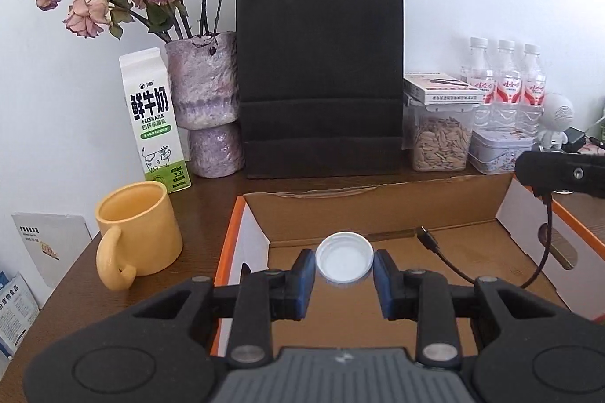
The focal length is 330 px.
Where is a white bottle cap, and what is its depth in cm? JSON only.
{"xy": [344, 257], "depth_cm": 13.8}
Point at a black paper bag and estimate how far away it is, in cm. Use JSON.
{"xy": [321, 68], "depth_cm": 46.8}
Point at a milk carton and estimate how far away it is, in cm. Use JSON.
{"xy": [151, 117], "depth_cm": 42.7}
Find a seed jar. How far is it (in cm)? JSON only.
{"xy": [442, 139], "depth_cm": 51.1}
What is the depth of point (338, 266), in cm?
13.6
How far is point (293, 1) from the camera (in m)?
0.43
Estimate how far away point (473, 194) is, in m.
0.37
